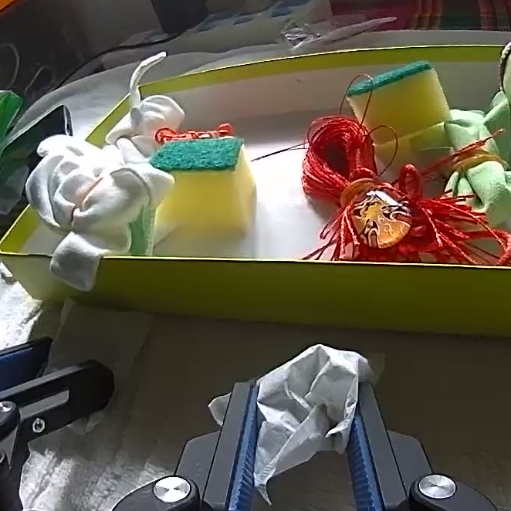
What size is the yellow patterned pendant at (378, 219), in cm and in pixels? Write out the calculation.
Actual span ≈ 1.9 cm
Edges: (359, 239), (397, 201)
Span in the image = √((397 - 359)² + (239 - 201)²) = 54 px
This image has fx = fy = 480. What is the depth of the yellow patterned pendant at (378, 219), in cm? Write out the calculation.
Distance = focal length · actual span / span in the image = 480 · 1.9 / 54 = 16.9 cm
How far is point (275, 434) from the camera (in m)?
0.110
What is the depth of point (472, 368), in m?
0.136
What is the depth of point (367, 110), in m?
0.185
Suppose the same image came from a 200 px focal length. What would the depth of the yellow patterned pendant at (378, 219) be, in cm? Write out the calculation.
Distance = focal length · actual span / span in the image = 200 · 1.9 / 54 = 7.0 cm
